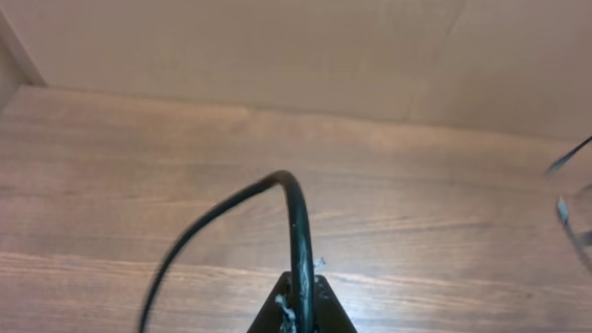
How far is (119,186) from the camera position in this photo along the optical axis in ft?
2.113

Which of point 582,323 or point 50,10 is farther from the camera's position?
point 50,10

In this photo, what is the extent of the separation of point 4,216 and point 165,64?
1.288 ft

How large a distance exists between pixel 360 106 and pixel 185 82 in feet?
1.292

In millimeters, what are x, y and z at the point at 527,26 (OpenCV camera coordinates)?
(424, -256, 602)

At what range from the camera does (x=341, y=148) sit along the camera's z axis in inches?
29.28

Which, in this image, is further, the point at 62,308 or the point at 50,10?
the point at 50,10

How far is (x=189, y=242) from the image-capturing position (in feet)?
1.942

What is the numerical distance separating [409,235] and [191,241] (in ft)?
1.312

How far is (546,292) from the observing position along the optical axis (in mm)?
592

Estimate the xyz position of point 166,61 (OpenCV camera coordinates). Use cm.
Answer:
(-26.3, -21.5, 70.2)

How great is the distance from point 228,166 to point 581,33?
714 mm

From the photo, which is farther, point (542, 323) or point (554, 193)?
point (554, 193)

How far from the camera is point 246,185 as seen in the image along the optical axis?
26.36 inches

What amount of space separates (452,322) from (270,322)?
600mm

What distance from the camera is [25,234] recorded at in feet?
1.889

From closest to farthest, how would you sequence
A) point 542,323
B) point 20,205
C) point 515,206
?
point 542,323 → point 20,205 → point 515,206

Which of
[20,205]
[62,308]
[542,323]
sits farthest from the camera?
[20,205]

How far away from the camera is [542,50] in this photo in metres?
0.638

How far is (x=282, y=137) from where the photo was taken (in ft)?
2.450

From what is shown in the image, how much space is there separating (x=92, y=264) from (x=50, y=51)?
447 mm

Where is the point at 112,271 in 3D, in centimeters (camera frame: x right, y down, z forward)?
(-29.6, 17.0, 55.3)

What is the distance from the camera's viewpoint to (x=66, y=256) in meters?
0.561
